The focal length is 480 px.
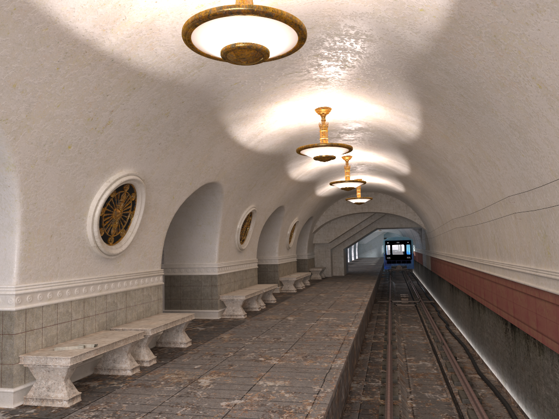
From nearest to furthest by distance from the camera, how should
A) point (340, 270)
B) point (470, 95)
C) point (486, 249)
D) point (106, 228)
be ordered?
point (470, 95)
point (106, 228)
point (486, 249)
point (340, 270)

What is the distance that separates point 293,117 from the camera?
29.3 ft

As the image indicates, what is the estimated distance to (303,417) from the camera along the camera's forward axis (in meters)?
4.45

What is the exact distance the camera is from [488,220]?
27.5 ft

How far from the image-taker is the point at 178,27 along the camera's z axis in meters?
4.94

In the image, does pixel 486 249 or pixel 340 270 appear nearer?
pixel 486 249

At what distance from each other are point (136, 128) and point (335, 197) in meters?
15.9

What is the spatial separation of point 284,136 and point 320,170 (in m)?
4.86

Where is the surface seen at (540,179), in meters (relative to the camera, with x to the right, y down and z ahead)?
(2.79, -0.32, 5.17)

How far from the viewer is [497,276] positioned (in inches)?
330

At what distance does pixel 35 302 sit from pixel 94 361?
140 centimetres

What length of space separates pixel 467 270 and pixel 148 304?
7.81m

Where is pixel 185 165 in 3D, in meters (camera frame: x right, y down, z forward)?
(-1.54, -0.72, 7.91)

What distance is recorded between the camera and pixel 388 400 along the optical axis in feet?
24.1

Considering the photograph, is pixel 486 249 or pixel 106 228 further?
pixel 486 249

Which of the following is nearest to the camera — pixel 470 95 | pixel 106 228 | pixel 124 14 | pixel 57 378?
pixel 124 14

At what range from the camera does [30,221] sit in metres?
5.13

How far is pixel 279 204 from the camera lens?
48.6 feet

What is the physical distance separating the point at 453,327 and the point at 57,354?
12610 millimetres

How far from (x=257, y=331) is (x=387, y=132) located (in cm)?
468

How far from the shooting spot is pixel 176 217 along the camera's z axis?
428 inches

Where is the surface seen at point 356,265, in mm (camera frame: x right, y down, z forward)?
(5908, 4310, 37290)
